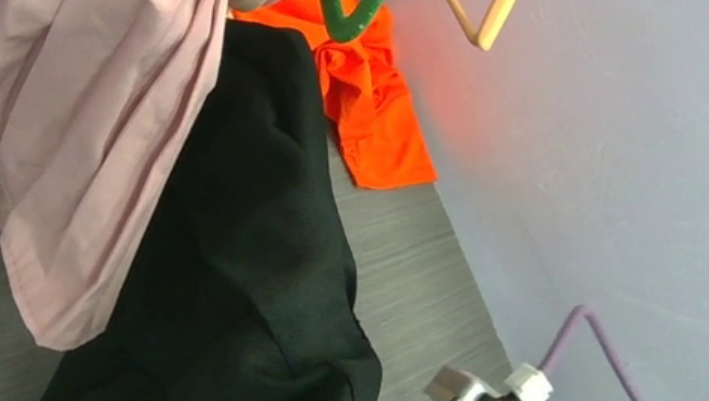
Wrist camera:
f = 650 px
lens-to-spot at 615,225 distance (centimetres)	78.3
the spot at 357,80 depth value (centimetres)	70.7
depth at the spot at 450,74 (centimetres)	85.7
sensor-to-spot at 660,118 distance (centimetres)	73.0
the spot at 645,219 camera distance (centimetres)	75.5
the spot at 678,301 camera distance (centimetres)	73.3
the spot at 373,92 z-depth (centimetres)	73.3
